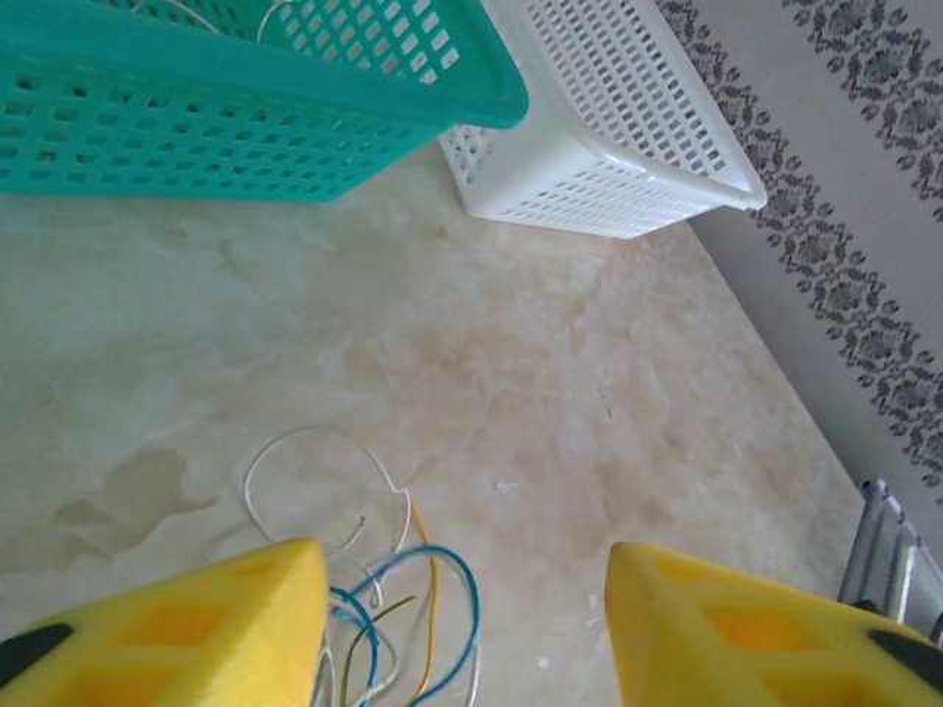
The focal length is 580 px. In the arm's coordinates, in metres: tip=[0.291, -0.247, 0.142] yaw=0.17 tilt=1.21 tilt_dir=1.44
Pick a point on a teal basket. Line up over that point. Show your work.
Teal basket: pixel (133, 96)
Where the gripper would land: (206, 667)
Gap right in the image: about -0.080 m
Gap up in the image: about 0.123 m
Image right, in the arm's axes = (cos(yaw), sin(yaw)) = (cos(0.17), sin(0.17)) = (0.986, 0.169)
Image up, in the arm's axes = (-sin(yaw), cos(yaw)) = (-0.169, 0.986)
Move = gap right * image right + gap up * image up = -0.080 * (0.986, 0.169) + 0.123 * (-0.169, 0.986) = (-0.100, 0.108) m
Goal = tip + move = (0.291, -0.247) + (-0.100, 0.108) = (0.191, -0.139) m
Distance to move = sqrt((-0.100)^2 + 0.108^2) = 0.147 m
Lined up before moving (within 0.02 m)? 0.147 >= 0.02, so no
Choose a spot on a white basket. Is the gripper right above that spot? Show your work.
White basket: pixel (624, 150)
Where the gripper would land: (206, 667)
Gap right in the image: about 0.105 m
Gap up in the image: about 0.227 m
Image right, in the arm's axes = (cos(yaw), sin(yaw)) = (cos(0.17), sin(0.17)) = (0.986, 0.169)
Image up, in the arm's axes = (-sin(yaw), cos(yaw)) = (-0.169, 0.986)
Move = gap right * image right + gap up * image up = 0.105 * (0.986, 0.169) + 0.227 * (-0.169, 0.986) = (0.065, 0.242) m
Goal = tip + move = (0.291, -0.247) + (0.065, 0.242) = (0.356, -0.005) m
Distance to move = sqrt(0.065^2 + 0.242^2) = 0.251 m
Lined up (within 0.02 m)? 0.251 >= 0.02, so no
